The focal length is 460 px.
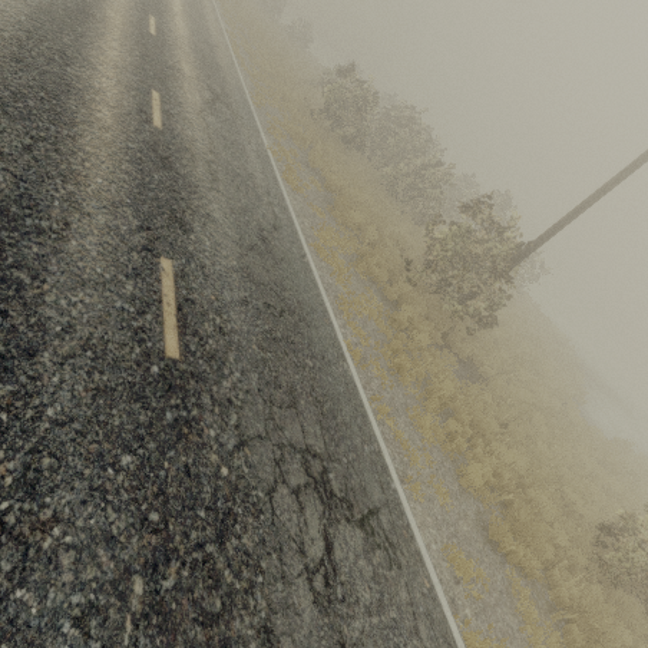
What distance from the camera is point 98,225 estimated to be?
5986 mm

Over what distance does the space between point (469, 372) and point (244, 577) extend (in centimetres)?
1051

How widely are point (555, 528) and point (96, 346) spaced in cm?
941

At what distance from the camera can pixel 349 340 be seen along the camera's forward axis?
345 inches

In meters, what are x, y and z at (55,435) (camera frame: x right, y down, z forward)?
(-2.28, 0.92, 4.01)

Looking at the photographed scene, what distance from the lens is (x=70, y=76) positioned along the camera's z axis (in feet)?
26.2

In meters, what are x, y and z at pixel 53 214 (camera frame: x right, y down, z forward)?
(-3.33, -1.37, 5.59)

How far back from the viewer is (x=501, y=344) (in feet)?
55.1

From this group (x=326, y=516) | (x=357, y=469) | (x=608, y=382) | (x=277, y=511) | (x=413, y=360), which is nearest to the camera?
(x=277, y=511)

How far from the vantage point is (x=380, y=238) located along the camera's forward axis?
579 inches

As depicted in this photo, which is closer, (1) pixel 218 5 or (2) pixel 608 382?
(1) pixel 218 5

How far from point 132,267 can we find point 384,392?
16.9 ft

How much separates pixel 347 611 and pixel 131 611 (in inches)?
89.6

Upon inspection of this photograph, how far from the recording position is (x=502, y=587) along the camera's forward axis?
295 inches

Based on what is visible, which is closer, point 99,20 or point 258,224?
point 258,224

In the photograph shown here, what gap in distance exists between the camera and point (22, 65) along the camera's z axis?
23.8ft

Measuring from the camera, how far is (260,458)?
539cm

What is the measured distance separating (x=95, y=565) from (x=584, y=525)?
36.8 ft

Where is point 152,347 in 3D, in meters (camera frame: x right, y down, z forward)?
(-1.96, 0.25, 5.31)

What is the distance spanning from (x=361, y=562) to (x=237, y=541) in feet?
5.64

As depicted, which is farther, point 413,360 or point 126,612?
point 413,360

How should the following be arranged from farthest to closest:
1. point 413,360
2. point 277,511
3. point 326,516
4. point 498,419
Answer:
point 498,419 → point 413,360 → point 326,516 → point 277,511

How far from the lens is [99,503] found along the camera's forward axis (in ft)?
12.8
